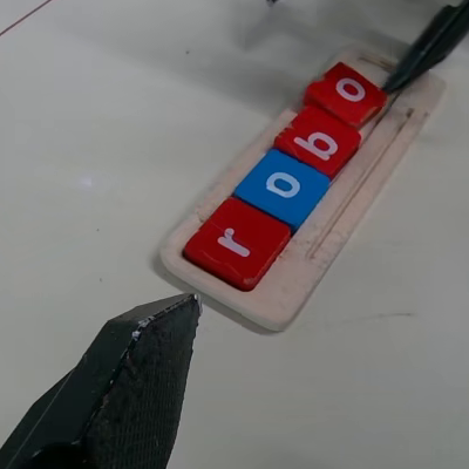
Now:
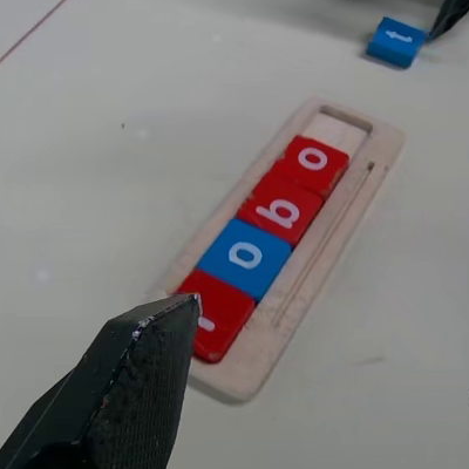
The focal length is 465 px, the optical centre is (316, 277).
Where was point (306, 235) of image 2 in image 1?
[344, 170]
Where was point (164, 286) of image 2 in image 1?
[198, 212]
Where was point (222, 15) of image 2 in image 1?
out of view
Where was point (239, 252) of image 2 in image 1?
[277, 182]
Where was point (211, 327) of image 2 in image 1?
[246, 254]
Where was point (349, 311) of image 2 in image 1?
[386, 249]
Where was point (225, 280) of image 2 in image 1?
[261, 209]
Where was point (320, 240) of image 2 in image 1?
[358, 179]
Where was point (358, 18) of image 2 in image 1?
out of view
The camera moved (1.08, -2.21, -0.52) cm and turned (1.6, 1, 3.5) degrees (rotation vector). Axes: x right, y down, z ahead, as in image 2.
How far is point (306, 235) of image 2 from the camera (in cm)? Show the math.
Match in image 1: (344, 170)
Lens distortion: small
Corrected for the turn = (344, 170) rotated by (-1.6, -1, -3.5) degrees = (330, 182)
Parallax in y = 182 - 235 = -53 px
Pixels from centre = 182 - 277 = -95 px
Depth = (focal length * move down - pixels from centre * move ahead) / parallax = (465 * (-2.21) - (-95) * (-0.52)) / (-53) = (-1027.65 - 49.4) / (-53) = -1077.05 / (-53) = 20.3 cm
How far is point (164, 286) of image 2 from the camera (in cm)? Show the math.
Match in image 1: (198, 212)
Lens distortion: small
Corrected for the turn = (198, 212) rotated by (-1.6, -1, -3.5) degrees = (186, 232)
Parallax in y = 232 - 286 = -54 px
Pixels from centre = 232 - 277 = -45 px
Depth = (focal length * move down - pixels from centre * move ahead) / parallax = (465 * (-2.21) - (-45) * (-0.52)) / (-54) = (-1027.65 - 23.4) / (-54) = -1051.05 / (-54) = 19.5 cm
